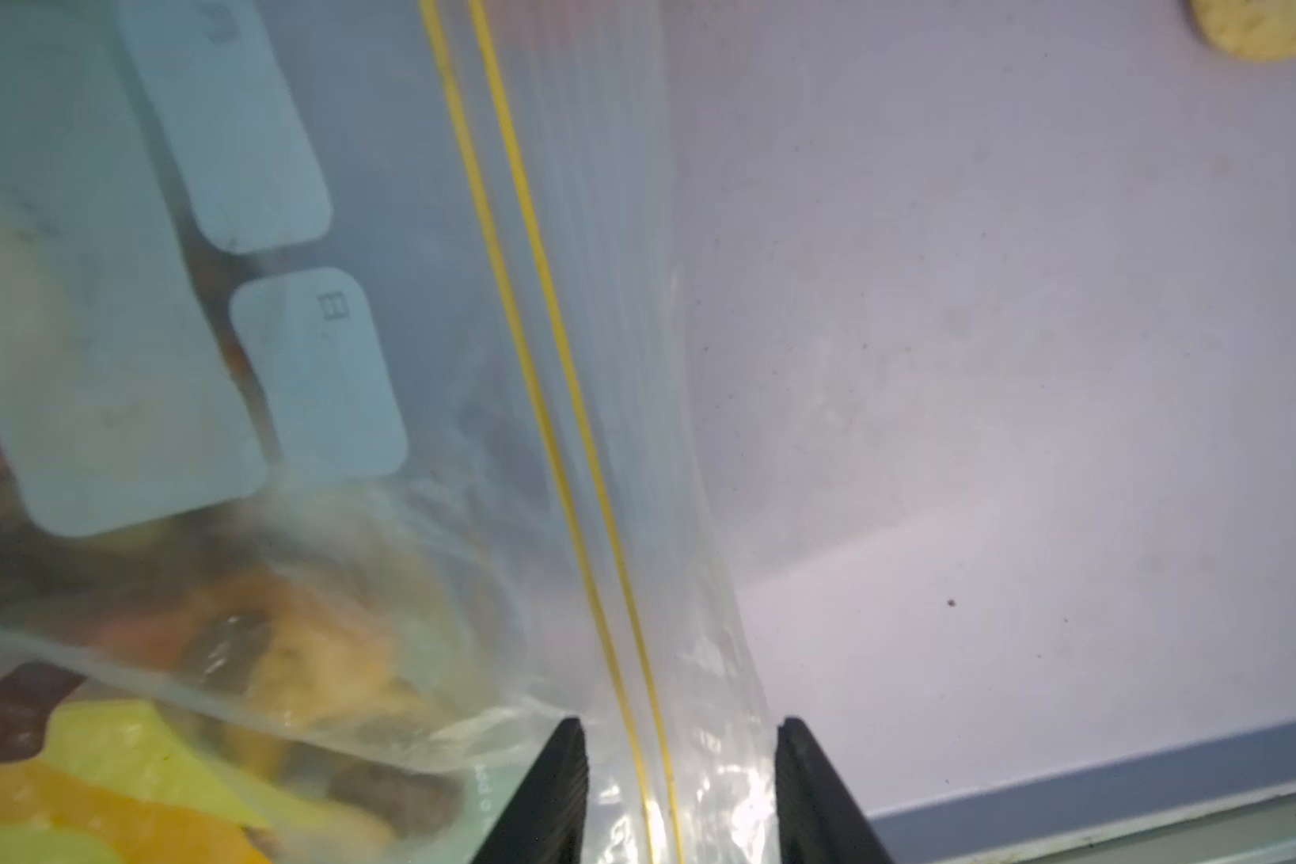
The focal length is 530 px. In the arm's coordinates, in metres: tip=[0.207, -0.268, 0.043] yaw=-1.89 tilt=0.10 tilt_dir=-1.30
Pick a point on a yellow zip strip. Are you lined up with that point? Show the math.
Yellow zip strip: at (616, 678)
Going straight down, the gripper lands at: (658, 614)
Offset right in the picture ≈ -0.010 m
Offset up in the picture ≈ -0.010 m
Picture right, in the arm's axes = (cos(yaw), sin(yaw)) = (cos(-1.89), sin(-1.89)) = (-0.314, -0.949)
Picture up, in the arm's axes = (-sin(yaw), cos(yaw)) = (0.949, -0.314)
Move = offset right × picture right + offset up × picture up = -0.010 × (-0.314, -0.949) + (-0.010) × (0.949, -0.314) = (-0.006, 0.013) m
New position = tip + move = (0.207, -0.268) + (-0.006, 0.013) = (0.201, -0.255) m
Length of the move = √((-0.006)² + 0.013²) = 0.014 m
Lined up (within 0.02 m)? 0.014 < 0.02, so yes
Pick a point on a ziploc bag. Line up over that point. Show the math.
Ziploc bag: at (162, 215)
Going straight down, the gripper lands at: (658, 614)
Offset right in the picture ≈ -0.077 m
Offset up in the picture ≈ 0.082 m
Picture right, in the arm's axes = (cos(yaw), sin(yaw)) = (cos(-1.89), sin(-1.89)) = (-0.314, -0.949)
Picture up, in the arm's axes = (-sin(yaw), cos(yaw)) = (0.949, -0.314)
Move = offset right × picture right + offset up × picture up = -0.077 × (-0.314, -0.949) + 0.082 × (0.949, -0.314) = (0.102, 0.047) m
New position = tip + move = (0.207, -0.268) + (0.102, 0.047) = (0.309, -0.221) m
Length of the move = √(0.102² + 0.047²) = 0.112 m
Lined up already (within 0.02 m)? 0.112 ≥ 0.02, so no
